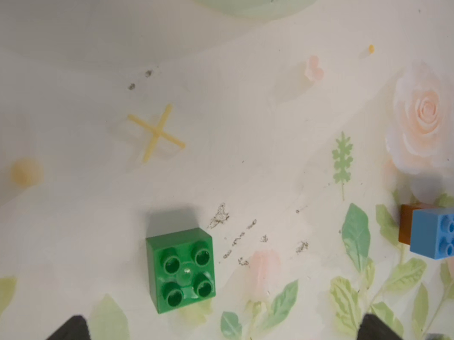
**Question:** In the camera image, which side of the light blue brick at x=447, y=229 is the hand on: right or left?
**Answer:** Left

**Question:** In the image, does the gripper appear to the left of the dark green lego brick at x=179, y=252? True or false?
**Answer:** False

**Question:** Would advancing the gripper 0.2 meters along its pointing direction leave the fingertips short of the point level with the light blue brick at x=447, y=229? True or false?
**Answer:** False

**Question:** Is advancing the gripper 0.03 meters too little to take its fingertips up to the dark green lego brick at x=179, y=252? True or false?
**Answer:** True

